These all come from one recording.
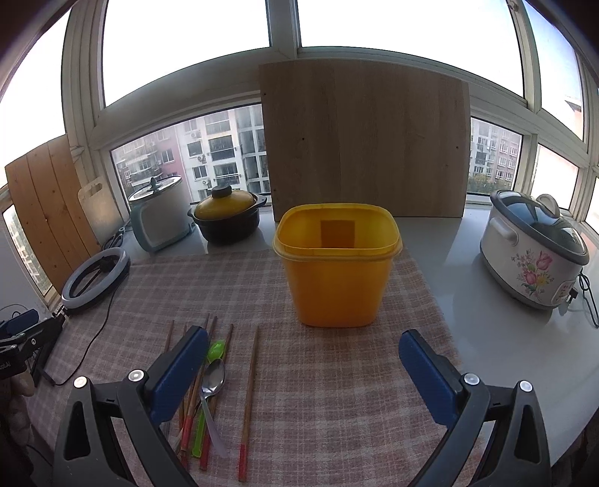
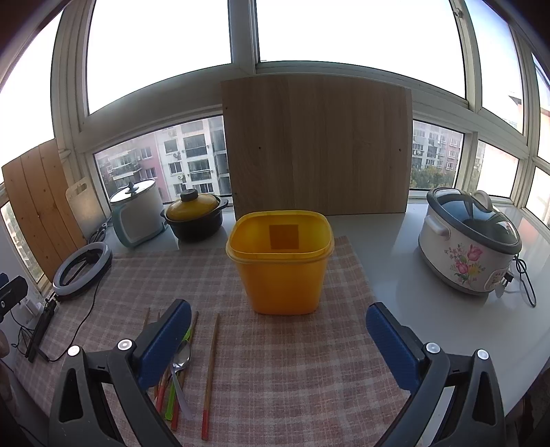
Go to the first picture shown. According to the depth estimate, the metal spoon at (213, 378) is 252 millimetres from the camera.
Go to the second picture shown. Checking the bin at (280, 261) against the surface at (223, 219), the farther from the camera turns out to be the surface at (223, 219).
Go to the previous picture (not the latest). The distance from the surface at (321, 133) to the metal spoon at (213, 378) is 522 millimetres.
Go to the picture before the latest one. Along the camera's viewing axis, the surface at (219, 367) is 264 millimetres out.
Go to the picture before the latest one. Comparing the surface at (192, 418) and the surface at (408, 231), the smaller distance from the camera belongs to the surface at (192, 418).
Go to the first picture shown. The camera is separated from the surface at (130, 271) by 465 millimetres.
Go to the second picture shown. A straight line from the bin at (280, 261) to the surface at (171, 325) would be 178 millimetres long.
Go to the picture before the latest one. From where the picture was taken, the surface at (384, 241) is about 290 millimetres away.
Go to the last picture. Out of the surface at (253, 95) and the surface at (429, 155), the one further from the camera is the surface at (429, 155).
